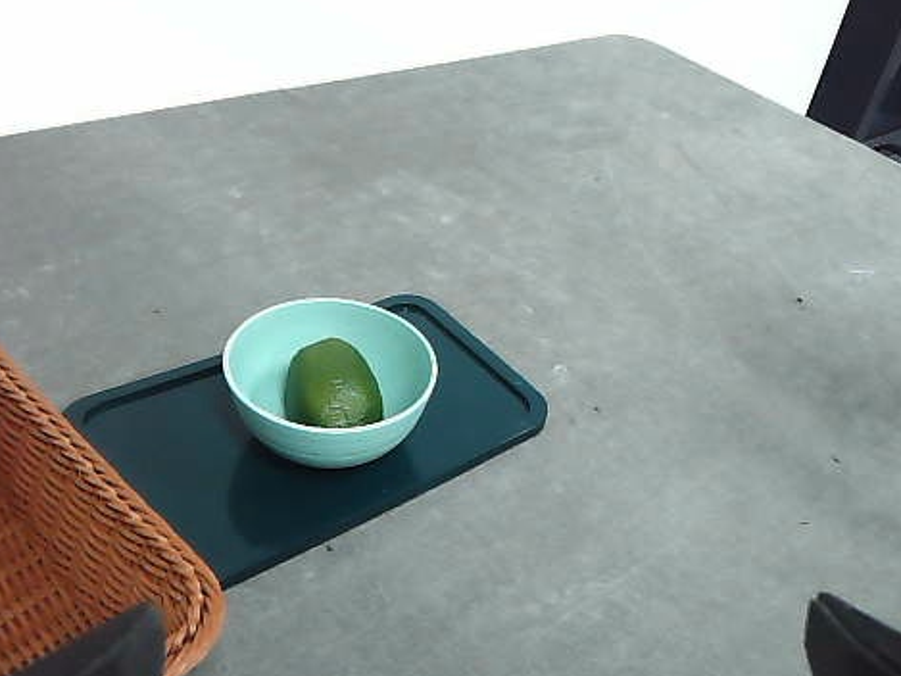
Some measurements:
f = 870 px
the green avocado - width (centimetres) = 5
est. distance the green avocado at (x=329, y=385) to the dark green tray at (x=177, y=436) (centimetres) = 10
